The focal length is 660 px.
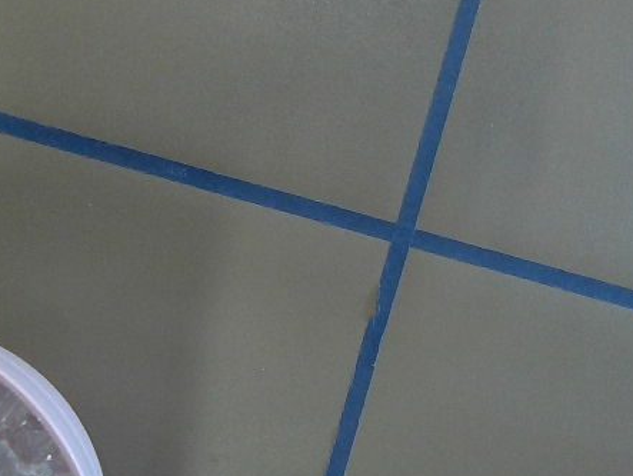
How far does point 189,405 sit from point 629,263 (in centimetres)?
24.5

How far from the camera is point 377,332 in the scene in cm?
34.8

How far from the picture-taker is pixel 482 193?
348 mm

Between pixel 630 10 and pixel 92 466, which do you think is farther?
pixel 630 10

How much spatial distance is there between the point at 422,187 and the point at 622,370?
0.15m

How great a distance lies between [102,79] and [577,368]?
11.48 inches

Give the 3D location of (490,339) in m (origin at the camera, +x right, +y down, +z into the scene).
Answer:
(0.092, 0.054, 0.351)

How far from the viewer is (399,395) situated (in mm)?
349

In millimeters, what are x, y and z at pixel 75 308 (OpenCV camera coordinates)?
(-124, 36, 339)

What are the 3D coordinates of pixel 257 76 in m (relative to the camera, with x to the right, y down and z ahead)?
(-0.030, -0.083, 0.341)

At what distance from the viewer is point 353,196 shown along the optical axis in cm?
34.5

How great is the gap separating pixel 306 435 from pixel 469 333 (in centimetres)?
10.1

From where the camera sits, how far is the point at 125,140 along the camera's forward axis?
33.8 cm

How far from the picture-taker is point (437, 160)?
0.35 meters

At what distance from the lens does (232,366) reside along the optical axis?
34.4 cm

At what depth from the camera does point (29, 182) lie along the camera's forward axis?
33.6 centimetres

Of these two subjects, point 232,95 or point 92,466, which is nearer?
point 92,466

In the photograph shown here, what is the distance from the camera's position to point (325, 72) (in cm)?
34.2

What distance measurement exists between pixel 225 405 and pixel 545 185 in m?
0.20

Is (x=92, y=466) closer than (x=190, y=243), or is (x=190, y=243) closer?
(x=92, y=466)

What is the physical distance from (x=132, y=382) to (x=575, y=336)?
0.23m
